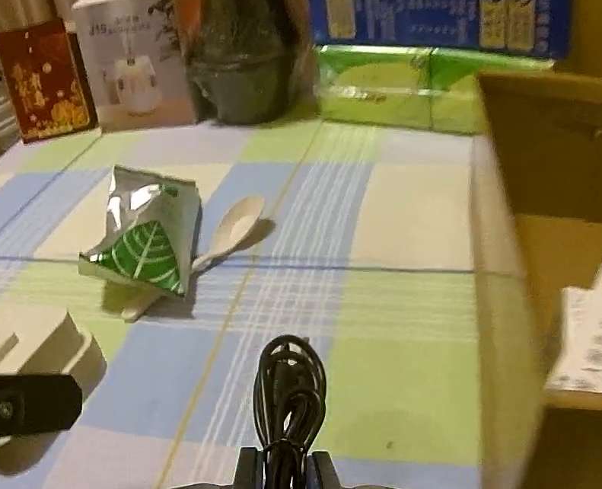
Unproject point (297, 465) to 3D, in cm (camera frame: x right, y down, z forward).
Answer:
(0.0, 4.9, 12.0)

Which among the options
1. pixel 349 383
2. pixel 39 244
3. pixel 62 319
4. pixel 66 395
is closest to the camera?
pixel 66 395

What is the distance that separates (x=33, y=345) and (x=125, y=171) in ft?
1.209

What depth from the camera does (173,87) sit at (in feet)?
2.199

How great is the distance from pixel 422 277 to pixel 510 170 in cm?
12.5

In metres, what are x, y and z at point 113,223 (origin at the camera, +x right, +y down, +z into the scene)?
(-0.161, -0.021, 0.476)

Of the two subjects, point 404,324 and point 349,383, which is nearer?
point 349,383

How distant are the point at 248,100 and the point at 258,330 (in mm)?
355

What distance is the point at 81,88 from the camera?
693 mm

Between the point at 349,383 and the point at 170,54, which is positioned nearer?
the point at 349,383

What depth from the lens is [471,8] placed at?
534mm

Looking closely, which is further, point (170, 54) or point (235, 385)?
point (170, 54)

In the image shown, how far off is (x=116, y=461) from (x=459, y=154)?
44.6cm

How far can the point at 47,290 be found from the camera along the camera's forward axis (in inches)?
17.47

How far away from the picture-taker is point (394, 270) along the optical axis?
0.424 meters

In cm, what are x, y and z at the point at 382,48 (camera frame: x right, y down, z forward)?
(8.8, -21.3, 58.9)

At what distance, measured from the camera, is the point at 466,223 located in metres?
0.467

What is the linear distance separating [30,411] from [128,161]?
0.529 metres

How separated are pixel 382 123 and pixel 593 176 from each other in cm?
26.7

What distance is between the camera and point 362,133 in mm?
631

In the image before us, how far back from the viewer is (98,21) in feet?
2.050

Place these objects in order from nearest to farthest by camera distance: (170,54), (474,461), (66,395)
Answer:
(66,395)
(474,461)
(170,54)

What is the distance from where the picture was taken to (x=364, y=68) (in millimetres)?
607
